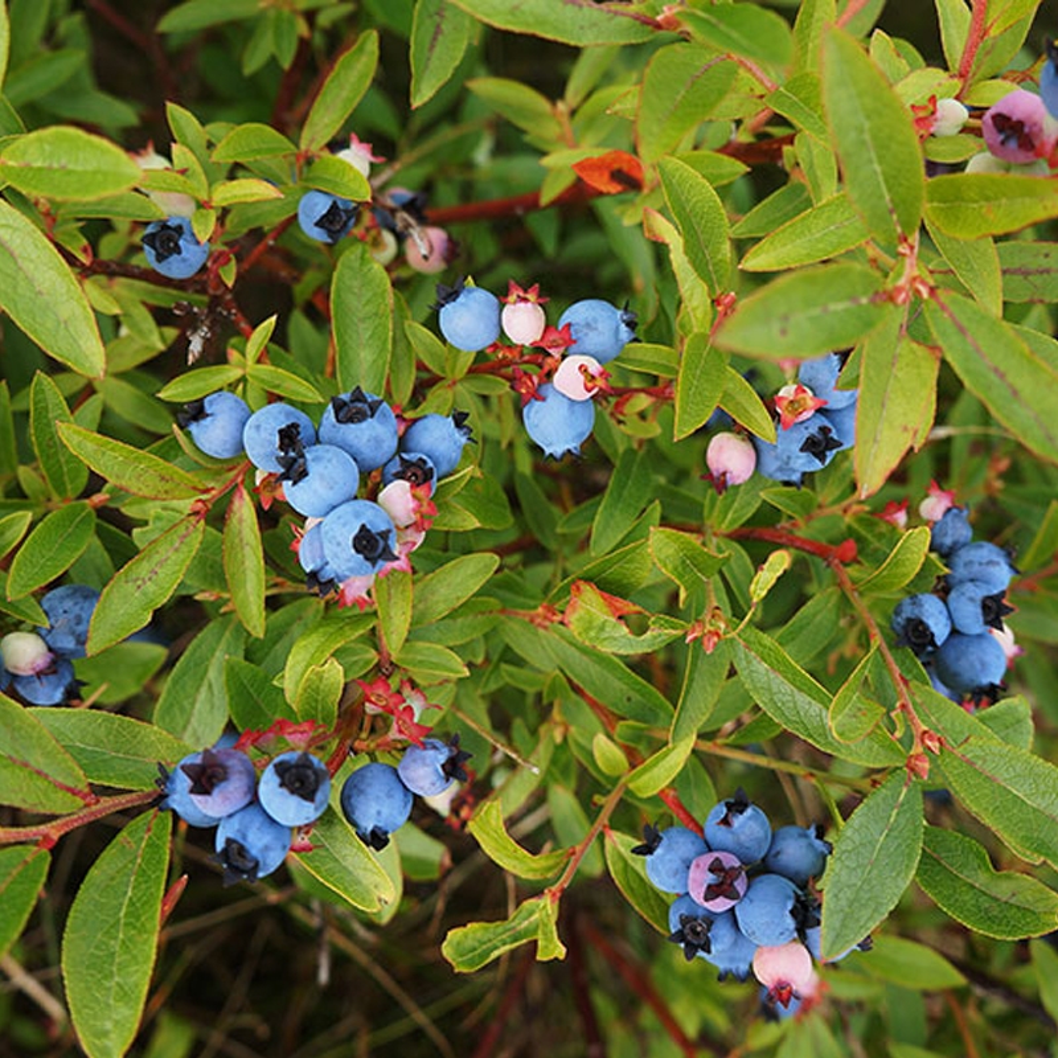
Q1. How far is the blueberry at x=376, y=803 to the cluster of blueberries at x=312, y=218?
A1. approx. 7.6 cm

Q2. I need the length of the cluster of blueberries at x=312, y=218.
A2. approx. 3.9 cm

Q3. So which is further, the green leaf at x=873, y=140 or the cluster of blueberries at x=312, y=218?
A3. the cluster of blueberries

